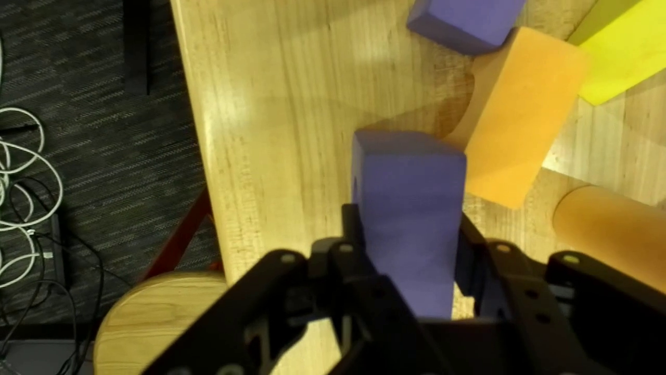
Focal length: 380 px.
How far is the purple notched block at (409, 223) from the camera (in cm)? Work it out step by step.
Physical size: about 3.7 cm
Endpoints: (361, 221), (459, 226)
Apparent size = sqrt((459 - 361)^2 + (226 - 221)^2) = 98 px
Distance from the camera = focal length * physical size / apparent size = 380 * 3.7 / 98 = 14.3 cm
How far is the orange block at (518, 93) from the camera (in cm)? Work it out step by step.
Physical size: about 7.7 cm
Endpoints: (476, 194), (544, 34)
Apparent size = sqrt((544 - 476)^2 + (194 - 34)^2) = 174 px
Distance from the camera = focal length * physical size / apparent size = 380 * 7.7 / 174 = 16.8 cm
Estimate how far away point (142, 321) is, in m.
0.569
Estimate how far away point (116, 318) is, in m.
0.563
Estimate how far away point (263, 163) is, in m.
0.214
